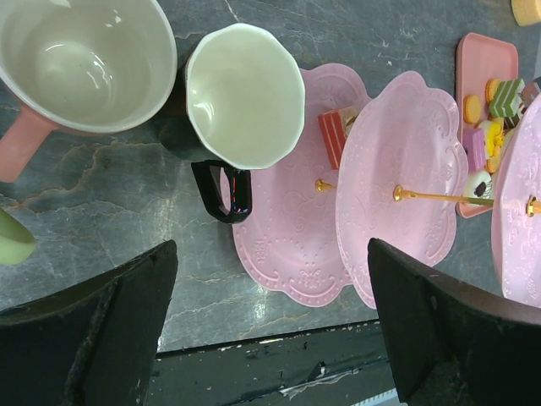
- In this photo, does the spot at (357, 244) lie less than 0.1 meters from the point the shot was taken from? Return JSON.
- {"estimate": false}
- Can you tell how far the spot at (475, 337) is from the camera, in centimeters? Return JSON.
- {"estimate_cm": 6.8}
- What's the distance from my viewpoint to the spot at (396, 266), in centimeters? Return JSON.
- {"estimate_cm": 11.2}
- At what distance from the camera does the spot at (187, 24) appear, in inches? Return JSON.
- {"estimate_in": 11.1}
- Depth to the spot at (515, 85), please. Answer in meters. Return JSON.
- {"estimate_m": 0.573}
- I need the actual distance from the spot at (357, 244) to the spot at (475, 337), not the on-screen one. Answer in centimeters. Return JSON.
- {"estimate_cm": 20.6}
